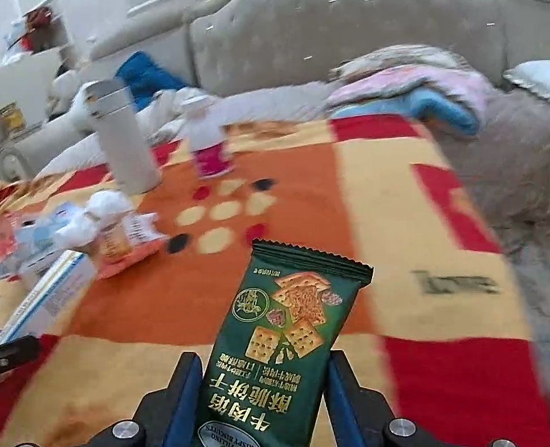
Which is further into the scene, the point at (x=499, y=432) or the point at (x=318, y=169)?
The point at (x=318, y=169), it's more distant.
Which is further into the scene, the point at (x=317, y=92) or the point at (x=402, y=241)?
The point at (x=317, y=92), it's more distant.
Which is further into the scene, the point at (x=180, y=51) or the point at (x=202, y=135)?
The point at (x=180, y=51), it's more distant.
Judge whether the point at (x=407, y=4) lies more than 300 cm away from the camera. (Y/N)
N.
